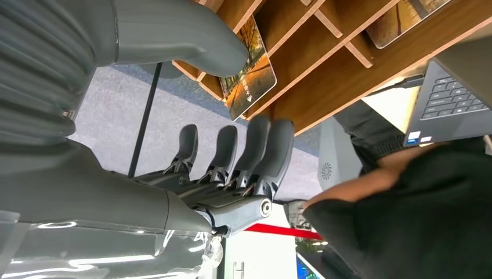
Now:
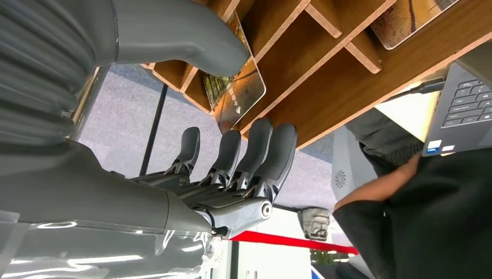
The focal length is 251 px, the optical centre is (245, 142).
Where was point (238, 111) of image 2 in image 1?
[249, 100]
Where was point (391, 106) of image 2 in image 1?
[377, 100]
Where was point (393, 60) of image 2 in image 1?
[383, 57]
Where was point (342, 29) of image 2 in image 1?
[342, 31]
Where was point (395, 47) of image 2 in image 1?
[384, 47]
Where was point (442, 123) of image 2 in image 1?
[421, 116]
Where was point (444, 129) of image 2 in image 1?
[423, 121]
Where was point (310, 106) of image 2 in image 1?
[311, 95]
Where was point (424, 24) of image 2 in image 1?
[408, 29]
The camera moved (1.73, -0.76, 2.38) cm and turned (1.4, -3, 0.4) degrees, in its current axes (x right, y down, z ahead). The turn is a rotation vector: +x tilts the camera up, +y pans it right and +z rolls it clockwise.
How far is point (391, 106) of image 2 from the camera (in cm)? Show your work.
Same point in image 1: (377, 100)
Lens distortion: small
Corrected for the turn = (377, 100) rotated by (-1.4, 3, -0.4) degrees = (393, 104)
Disparity in x = 393 - 391 = 2 px, too small to triangulate
Depth ≈ 33.6 cm
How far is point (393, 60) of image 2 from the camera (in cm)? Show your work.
Same point in image 1: (383, 57)
Lens distortion: small
Corrected for the turn = (383, 57) rotated by (-1.4, 3, -0.4) degrees = (399, 60)
Disparity in x = 399 - 393 = 6 px, too small to triangulate
Depth ≈ 11.8 cm
